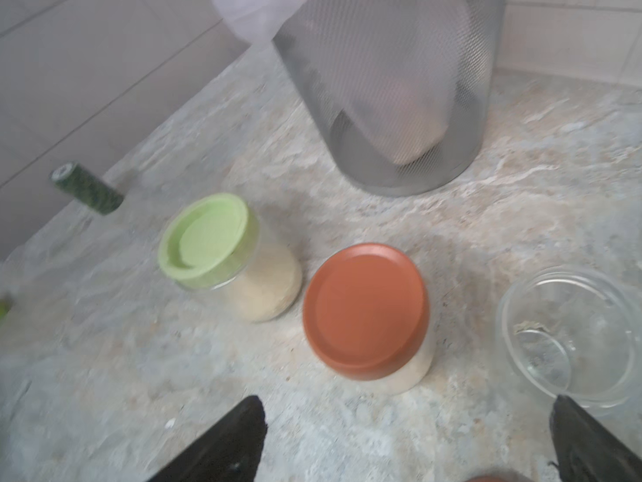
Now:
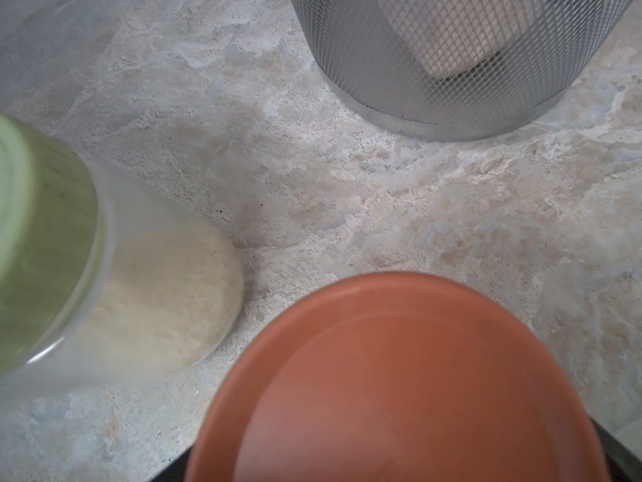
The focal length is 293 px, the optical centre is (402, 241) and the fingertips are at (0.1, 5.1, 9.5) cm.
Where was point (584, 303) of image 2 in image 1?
[484, 266]
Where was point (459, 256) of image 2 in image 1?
[415, 251]
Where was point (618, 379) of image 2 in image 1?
[504, 302]
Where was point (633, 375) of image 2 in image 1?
[512, 298]
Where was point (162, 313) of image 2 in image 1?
[266, 284]
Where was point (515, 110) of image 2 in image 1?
[441, 174]
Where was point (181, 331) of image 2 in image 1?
[274, 292]
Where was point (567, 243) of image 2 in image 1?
[474, 237]
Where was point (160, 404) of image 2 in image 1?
[258, 341]
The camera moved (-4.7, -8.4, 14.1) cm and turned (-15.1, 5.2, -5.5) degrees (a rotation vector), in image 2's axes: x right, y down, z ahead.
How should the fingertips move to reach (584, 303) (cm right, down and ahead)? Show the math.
In image 1: (484, 266)
Lens distortion: small
Corrected for the turn = (484, 266) rotated by (15.1, -5.2, 5.5) degrees = (457, 195)
Disparity in x = 457 - 584 = -127 px
Pixels from centre = 457 - 402 = 55 px
Depth = (focal length * move right - pixels from centre * move ahead) / disparity = (293 * (-4.7) - 55 * 14.1) / (-127) = (-1377.1 - 775.5) / (-127) = -2152.6 / (-127) = 16.9 cm
Right of the camera ~ 10.5 cm
Down from the camera ~ 3.4 cm
Offset = (right, down, depth) - fingertips = (10.5, 3.4, 16.9) - (0.1, 5.1, 9.5) = (10.4, -1.7, 7.4) cm
Would closing now pinch that exact spot? no
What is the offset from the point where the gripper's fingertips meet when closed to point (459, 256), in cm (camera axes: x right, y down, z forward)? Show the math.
In image 1: (415, 251)
Lens distortion: small
Corrected for the turn = (415, 251) rotated by (15.1, -5.2, 5.5) degrees = (391, 173)
Disparity in y = 173 - 256 = -83 px
Pixels from centre = 173 - 241 = -68 px
Depth = (focal length * move down - pixels from centre * move ahead) / disparity = (293 * (-8.4) - (-68) * 14.1) / (-83) = (-2461.2 - (-958.8)) / (-83) = -1502.4 / (-83) = 18.1 cm
Right of the camera = (x - centre x) * depth / focal length = (459 - 402) * 18.1 / 293 = 3.5 cm
Down from the camera = (y - centre y) * depth / focal length = (256 - 241) * 18.1 / 293 = 0.9 cm
Offset = (right, down, depth) - fingertips = (3.5, 0.9, 18.1) - (0.1, 5.1, 9.5) = (3.4, -4.2, 8.6) cm
Would closing now pinch that exact spot? no
